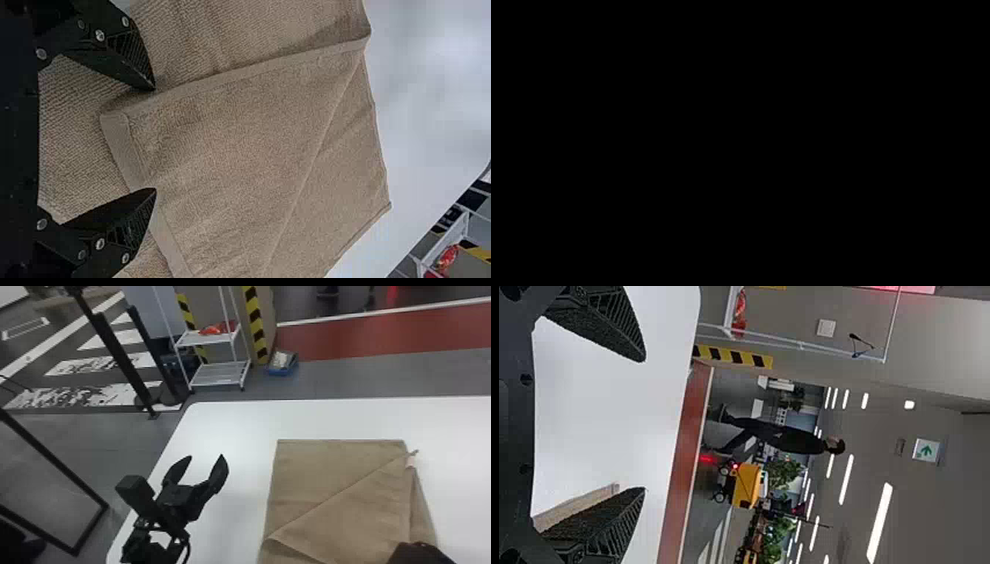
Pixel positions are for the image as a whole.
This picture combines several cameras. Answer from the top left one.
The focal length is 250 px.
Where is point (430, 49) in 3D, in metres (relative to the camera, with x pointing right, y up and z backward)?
(0.266, 0.130, -0.366)

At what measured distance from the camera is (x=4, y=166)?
9.6 cm

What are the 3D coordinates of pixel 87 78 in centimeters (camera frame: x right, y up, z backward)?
(-11.1, 4.1, -17.0)

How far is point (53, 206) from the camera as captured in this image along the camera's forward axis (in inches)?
7.06

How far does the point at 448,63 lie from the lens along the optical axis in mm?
401

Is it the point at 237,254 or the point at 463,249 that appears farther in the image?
the point at 463,249

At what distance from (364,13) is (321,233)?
27.8cm

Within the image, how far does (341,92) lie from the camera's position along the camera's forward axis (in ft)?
0.935

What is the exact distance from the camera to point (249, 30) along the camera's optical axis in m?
0.219

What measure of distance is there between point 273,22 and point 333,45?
7.7 cm

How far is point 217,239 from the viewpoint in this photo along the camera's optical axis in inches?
10.07

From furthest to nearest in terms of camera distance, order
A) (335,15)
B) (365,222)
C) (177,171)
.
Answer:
(365,222), (335,15), (177,171)

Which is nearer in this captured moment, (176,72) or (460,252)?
(176,72)

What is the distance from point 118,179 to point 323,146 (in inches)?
8.63

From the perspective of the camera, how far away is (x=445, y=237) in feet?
5.317

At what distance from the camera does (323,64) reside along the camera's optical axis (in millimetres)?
264

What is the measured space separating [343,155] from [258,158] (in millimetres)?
132
